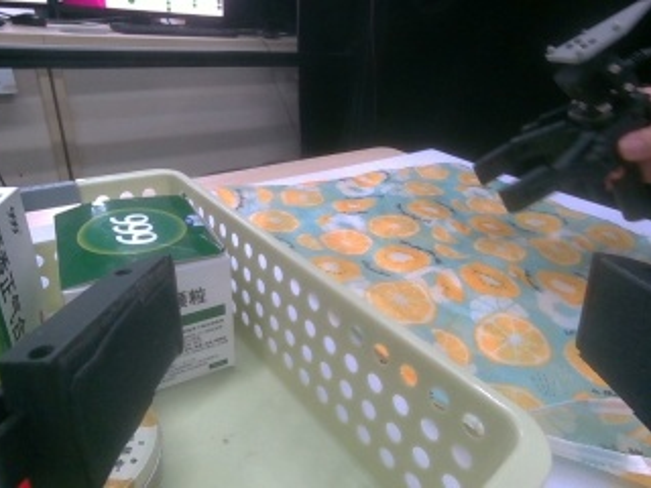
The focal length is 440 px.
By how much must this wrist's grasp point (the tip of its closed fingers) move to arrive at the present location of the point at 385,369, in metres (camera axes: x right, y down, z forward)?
(0.012, 0.045, 0.068)

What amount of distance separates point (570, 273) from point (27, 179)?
1.458 m

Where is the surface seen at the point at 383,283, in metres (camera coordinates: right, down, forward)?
(0.045, 0.031, 0.344)

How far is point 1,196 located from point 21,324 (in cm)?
6.9

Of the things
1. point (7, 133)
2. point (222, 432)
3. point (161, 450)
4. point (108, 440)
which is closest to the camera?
point (108, 440)

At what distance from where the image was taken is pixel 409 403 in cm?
17.2

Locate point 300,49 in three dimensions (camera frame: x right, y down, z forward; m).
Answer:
(-0.082, -0.636, 1.437)

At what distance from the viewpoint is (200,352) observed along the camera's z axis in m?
0.241

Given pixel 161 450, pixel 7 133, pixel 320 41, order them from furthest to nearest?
1. pixel 320 41
2. pixel 7 133
3. pixel 161 450

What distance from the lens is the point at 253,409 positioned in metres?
0.234

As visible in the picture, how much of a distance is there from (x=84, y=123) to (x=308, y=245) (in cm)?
127.0

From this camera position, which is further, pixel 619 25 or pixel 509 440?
pixel 619 25

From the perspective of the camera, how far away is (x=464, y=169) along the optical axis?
617mm

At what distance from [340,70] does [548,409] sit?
1.495m

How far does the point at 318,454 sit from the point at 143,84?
147.7 centimetres

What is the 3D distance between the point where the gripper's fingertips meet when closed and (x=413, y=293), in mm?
233

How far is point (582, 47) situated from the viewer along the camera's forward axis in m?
0.315

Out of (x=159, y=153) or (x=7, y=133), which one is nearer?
(x=7, y=133)

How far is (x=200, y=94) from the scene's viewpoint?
5.091 ft

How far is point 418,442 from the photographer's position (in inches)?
6.81

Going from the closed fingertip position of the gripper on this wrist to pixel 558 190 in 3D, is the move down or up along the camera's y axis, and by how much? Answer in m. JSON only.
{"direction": "up", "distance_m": 0.050}

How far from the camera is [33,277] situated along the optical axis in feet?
0.849

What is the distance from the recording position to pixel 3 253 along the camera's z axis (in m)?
0.224

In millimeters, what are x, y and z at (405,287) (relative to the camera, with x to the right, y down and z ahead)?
(63, 34, 343)

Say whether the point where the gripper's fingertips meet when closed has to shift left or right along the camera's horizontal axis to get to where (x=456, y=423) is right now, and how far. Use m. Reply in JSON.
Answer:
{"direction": "right", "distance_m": 0.034}

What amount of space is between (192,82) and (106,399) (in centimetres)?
162.0

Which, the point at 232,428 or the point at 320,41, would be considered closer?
the point at 232,428
